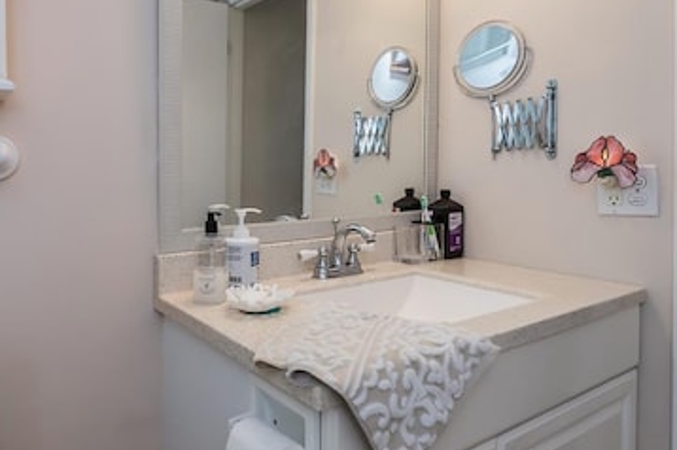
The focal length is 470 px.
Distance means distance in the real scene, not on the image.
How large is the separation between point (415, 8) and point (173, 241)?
105 cm

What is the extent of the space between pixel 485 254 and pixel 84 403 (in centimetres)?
115

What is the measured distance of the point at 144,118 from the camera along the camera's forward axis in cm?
95

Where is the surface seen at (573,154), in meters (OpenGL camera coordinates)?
(0.57, 0.19, -1.33)

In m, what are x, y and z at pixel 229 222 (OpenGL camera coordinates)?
(-0.27, 0.01, -1.10)

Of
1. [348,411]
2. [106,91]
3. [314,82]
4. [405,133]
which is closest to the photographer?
[348,411]

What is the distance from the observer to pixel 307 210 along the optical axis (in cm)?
126

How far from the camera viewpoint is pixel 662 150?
1215 mm

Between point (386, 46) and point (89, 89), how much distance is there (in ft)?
2.97

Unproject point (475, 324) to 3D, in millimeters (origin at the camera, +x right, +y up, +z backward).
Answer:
(223, -165, -913)

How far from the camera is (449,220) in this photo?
4.92ft

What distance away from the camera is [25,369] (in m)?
0.85

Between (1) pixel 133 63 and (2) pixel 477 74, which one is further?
(2) pixel 477 74

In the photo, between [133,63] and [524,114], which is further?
[524,114]

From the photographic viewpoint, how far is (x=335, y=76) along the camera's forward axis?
52.0 inches

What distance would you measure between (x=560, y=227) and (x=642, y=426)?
471 millimetres

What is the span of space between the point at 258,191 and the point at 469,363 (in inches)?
24.0

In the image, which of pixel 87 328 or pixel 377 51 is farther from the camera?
pixel 377 51

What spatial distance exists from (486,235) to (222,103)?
88cm

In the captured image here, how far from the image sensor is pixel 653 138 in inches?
48.2

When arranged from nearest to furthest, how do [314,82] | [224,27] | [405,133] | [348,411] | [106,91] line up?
[348,411]
[106,91]
[224,27]
[314,82]
[405,133]

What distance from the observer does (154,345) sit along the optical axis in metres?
1.03

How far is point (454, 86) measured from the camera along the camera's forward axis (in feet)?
5.02
